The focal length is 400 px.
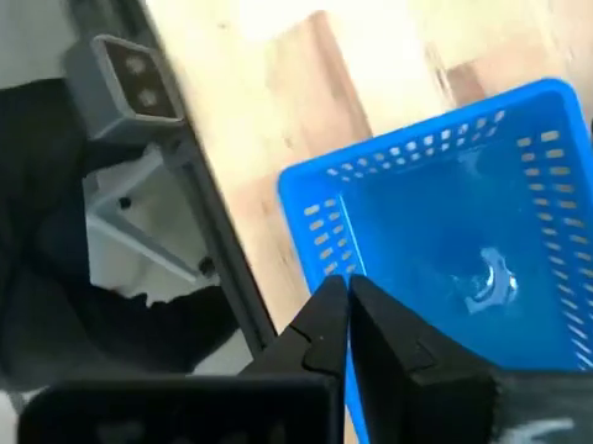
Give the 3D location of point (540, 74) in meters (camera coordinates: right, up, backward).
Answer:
(0.112, 0.068, -0.179)

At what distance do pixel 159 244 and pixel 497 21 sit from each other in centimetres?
123.1

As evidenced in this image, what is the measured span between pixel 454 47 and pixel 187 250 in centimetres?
115.5

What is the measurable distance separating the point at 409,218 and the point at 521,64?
3.50 inches

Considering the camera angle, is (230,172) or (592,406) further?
(230,172)

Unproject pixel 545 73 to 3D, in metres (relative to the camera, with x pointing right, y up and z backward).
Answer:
(0.114, 0.068, -0.178)

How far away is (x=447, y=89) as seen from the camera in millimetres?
193

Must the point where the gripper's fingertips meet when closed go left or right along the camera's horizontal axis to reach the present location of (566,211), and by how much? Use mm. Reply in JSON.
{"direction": "right", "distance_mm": 94}

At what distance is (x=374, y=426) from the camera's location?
78 mm

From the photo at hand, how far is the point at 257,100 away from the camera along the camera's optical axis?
0.22m

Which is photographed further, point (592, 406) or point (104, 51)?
point (104, 51)

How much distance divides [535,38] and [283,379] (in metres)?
0.20

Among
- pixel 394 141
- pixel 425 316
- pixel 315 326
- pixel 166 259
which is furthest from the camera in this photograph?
pixel 166 259

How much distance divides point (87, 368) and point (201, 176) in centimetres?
38.3

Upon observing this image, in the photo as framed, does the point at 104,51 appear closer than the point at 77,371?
Yes

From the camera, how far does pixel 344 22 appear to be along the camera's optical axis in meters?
0.20

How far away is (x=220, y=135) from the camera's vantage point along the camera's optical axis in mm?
233

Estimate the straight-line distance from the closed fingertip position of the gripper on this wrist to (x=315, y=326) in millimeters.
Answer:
36

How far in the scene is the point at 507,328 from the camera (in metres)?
0.20

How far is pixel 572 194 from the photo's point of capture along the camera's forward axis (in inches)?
5.73

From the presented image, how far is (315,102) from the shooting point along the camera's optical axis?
0.701ft

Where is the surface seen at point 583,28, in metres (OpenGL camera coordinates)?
(0.127, 0.086, -0.171)

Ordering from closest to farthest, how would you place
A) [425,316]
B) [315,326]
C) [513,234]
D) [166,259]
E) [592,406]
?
[592,406]
[315,326]
[513,234]
[425,316]
[166,259]

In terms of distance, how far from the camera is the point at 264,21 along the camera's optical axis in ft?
0.71

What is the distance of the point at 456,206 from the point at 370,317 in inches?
5.47

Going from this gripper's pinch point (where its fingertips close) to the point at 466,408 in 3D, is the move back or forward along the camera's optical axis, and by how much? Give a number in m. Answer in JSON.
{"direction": "back", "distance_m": 0.067}

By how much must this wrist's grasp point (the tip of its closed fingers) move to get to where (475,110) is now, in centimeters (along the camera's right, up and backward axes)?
(4.7, 5.8, -2.9)
